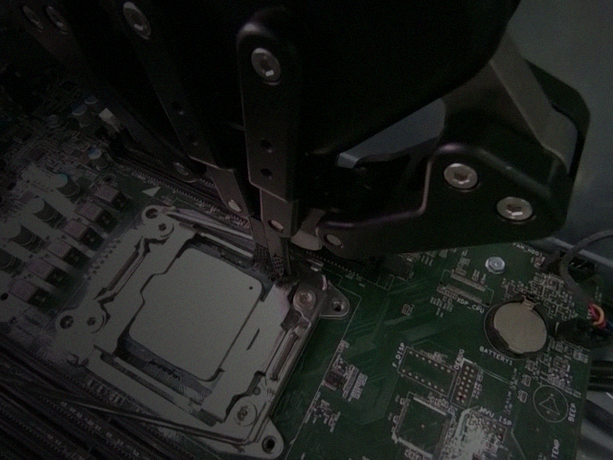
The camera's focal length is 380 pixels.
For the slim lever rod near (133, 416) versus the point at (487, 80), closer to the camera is the point at (487, 80).
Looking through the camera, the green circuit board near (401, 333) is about 5.9 inches away.
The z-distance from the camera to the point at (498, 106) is 2.7 inches.
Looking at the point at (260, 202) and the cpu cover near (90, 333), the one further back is the cpu cover near (90, 333).
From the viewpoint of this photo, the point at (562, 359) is 5.7 inches away.
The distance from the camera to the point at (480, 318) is 6.0 inches.
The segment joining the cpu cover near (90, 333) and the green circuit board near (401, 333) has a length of 4.8 inches.
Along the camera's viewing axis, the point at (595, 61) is 7.8 inches out.
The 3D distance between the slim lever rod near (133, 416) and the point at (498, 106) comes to 5.7 inches.
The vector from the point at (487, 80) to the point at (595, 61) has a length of 7.6 inches.
